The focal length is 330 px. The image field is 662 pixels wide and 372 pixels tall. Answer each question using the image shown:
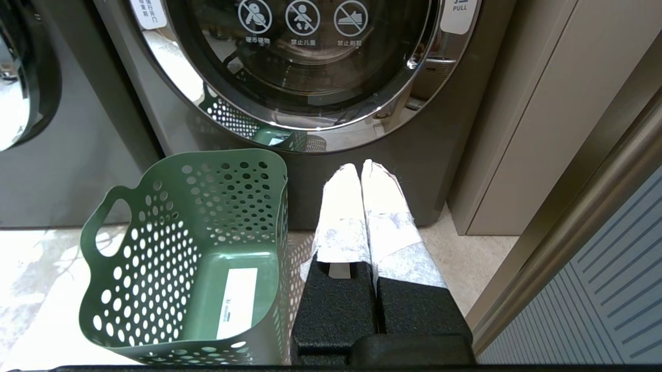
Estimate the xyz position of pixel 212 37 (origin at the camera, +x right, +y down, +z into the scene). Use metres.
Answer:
(-0.193, -0.236, 0.539)

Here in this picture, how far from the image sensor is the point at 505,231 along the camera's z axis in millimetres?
880

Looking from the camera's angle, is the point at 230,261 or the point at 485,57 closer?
the point at 485,57

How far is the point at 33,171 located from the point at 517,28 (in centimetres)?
104.0

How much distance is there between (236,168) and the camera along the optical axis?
2.296 ft

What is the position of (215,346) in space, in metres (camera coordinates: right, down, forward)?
(-0.155, 0.216, 0.440)

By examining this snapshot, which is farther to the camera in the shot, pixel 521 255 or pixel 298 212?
pixel 298 212

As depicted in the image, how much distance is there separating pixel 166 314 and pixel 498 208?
77.1 cm

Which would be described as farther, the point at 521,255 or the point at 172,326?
the point at 172,326

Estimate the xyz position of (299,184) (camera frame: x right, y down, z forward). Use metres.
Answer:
(-0.077, 0.000, 0.786)

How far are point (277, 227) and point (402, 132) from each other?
312 millimetres

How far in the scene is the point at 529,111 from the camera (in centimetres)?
61.4

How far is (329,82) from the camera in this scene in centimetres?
59.1

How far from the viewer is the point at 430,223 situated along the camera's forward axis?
90.2 centimetres

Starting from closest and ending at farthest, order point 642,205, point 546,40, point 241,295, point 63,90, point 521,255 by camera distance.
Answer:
point 642,205 < point 521,255 < point 546,40 < point 63,90 < point 241,295

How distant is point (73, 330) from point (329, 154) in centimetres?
67.5

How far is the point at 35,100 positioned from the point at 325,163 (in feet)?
1.870

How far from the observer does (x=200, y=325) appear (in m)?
0.718

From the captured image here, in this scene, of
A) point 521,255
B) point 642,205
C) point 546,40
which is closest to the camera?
point 642,205

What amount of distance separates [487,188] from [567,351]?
17.65 inches

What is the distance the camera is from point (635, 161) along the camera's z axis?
272mm

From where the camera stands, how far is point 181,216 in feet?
2.385

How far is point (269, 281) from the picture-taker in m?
0.796
